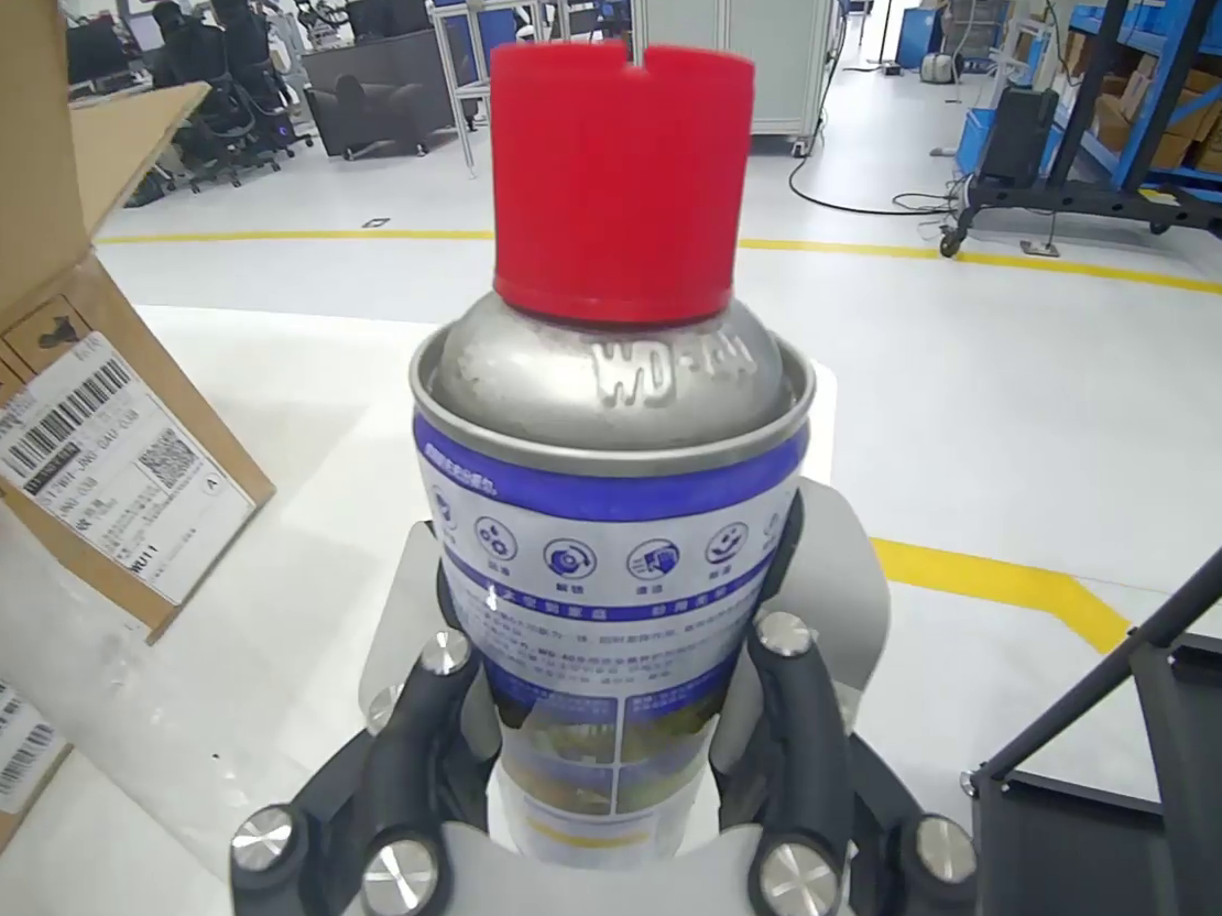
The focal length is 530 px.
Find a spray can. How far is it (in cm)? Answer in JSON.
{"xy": [612, 422], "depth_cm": 6.3}
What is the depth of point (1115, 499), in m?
1.02
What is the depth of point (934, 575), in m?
0.96
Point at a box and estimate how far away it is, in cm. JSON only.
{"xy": [69, 406], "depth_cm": 21.8}
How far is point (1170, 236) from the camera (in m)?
1.75
